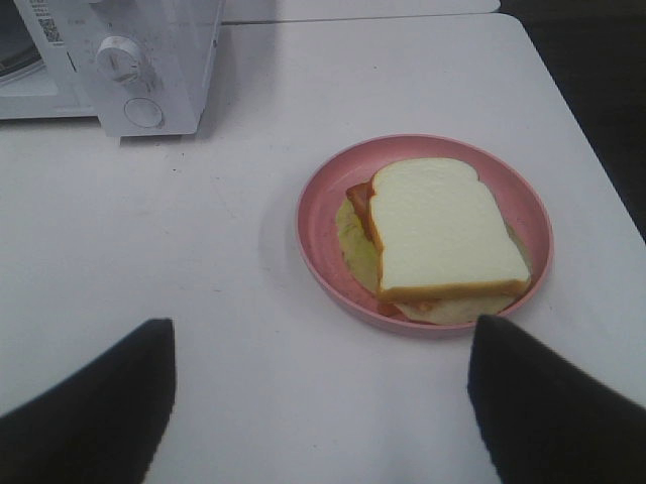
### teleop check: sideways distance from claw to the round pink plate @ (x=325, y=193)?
right by 10 millimetres

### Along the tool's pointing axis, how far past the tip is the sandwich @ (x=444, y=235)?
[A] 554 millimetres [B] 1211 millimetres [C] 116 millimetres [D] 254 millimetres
[D] 254 millimetres

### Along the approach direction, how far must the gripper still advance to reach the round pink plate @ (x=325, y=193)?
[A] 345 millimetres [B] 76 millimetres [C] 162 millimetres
[A] 345 millimetres

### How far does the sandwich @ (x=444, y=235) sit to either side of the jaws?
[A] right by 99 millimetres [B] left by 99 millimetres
[A] right by 99 millimetres

